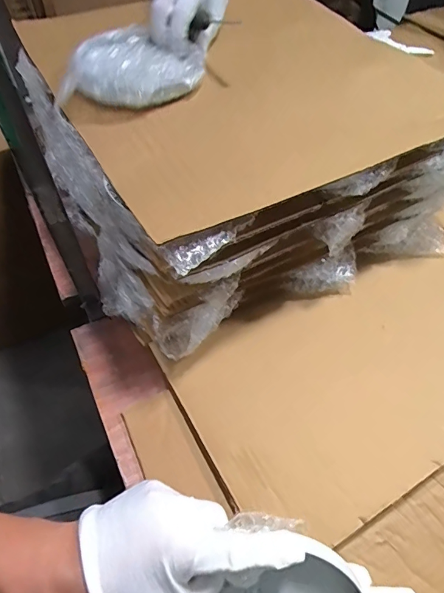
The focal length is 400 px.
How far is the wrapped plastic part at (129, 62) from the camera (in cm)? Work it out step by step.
Opposite edges: (67, 66), (204, 70)
Actual size ≈ 14.7 cm
Size in pixels = sqrt((204 - 67)^2 + (70 - 66)^2) = 137 px
Distance from the camera = focal length * actual size / size in pixels = 400 * 14.7 / 137 = 42.9 cm
